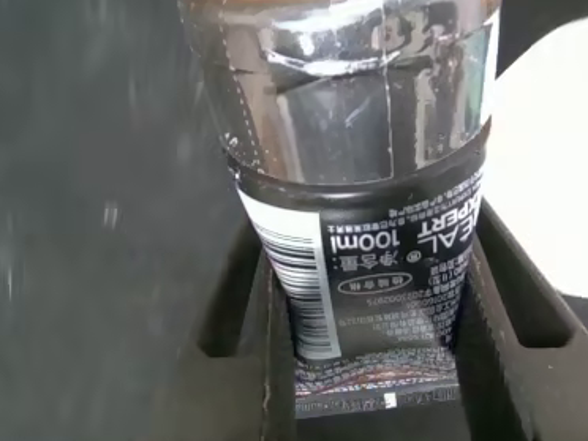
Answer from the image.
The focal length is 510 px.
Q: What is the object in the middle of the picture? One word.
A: Tube
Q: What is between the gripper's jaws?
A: The crimped end of a black tube is between the gripper's jaws.
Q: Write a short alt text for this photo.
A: A black 100ml tube with a barcode sits between dark gripper jaws above a dark surface.
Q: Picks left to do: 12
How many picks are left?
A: There are 12 picks left to do.
Q: Which is the more distant of point (237, 271) and point (75, 272)?
A: point (75, 272)
